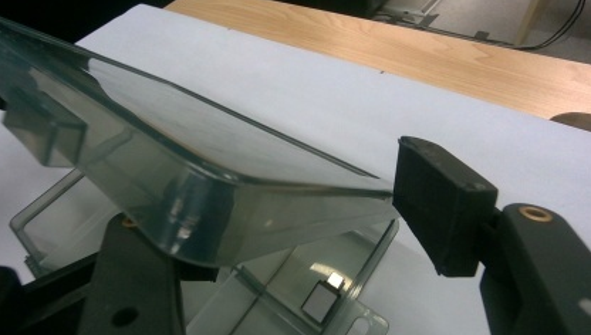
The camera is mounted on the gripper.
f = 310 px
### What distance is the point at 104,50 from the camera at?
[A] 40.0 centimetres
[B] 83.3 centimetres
[A] 40.0 centimetres

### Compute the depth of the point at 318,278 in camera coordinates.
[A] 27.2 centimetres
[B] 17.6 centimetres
[B] 17.6 centimetres

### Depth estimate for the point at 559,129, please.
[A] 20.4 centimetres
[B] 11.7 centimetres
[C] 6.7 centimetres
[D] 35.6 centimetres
[A] 20.4 centimetres

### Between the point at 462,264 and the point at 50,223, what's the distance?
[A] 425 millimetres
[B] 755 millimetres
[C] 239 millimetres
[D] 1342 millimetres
[C] 239 millimetres

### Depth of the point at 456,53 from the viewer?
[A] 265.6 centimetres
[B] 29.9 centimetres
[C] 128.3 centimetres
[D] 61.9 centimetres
[B] 29.9 centimetres

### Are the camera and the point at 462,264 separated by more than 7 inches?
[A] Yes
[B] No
[B] No

